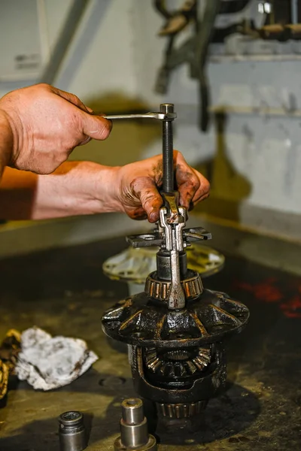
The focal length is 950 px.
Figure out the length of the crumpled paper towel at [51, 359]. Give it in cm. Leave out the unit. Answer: 10.3
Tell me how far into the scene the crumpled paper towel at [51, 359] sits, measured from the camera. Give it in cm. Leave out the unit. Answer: 126.2
